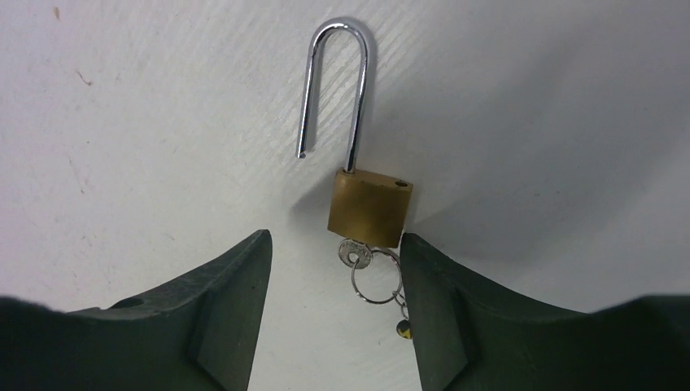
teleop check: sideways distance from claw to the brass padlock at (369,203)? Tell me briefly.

1.4 centimeters to the right, more or less.

